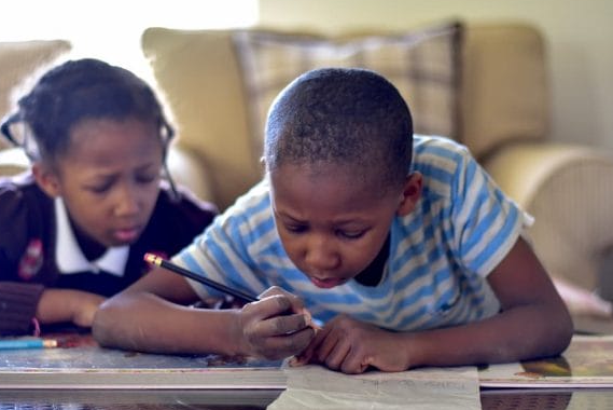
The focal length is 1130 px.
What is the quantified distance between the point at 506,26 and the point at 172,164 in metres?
1.02

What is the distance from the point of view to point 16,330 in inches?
52.6

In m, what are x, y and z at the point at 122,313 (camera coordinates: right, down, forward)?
(-0.19, 0.11, 1.20)

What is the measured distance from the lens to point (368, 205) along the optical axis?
1.11 m

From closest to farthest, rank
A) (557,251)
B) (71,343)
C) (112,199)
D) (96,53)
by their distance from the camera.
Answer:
1. (71,343)
2. (112,199)
3. (557,251)
4. (96,53)

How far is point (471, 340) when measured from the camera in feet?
3.65

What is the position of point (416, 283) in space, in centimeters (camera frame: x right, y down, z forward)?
(13, 9, 131)

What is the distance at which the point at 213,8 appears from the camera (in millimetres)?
3213

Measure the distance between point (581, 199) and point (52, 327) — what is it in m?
1.43

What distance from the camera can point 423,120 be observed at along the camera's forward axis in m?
2.74

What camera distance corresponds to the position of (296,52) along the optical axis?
2.78 meters

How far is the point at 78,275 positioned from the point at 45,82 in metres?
0.27

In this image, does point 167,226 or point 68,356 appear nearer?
point 68,356

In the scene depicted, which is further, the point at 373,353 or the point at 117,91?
the point at 117,91

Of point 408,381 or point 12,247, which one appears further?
point 12,247

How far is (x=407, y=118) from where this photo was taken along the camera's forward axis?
116 centimetres

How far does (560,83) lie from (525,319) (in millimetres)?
2205

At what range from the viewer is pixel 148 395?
101 centimetres

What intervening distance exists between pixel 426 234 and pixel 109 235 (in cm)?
46

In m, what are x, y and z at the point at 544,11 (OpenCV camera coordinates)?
(0.67, -0.54, 3.20)

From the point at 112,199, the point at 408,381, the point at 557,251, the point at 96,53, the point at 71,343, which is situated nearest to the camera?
the point at 408,381

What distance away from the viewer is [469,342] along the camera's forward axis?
111 cm

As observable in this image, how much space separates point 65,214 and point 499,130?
1.58 meters
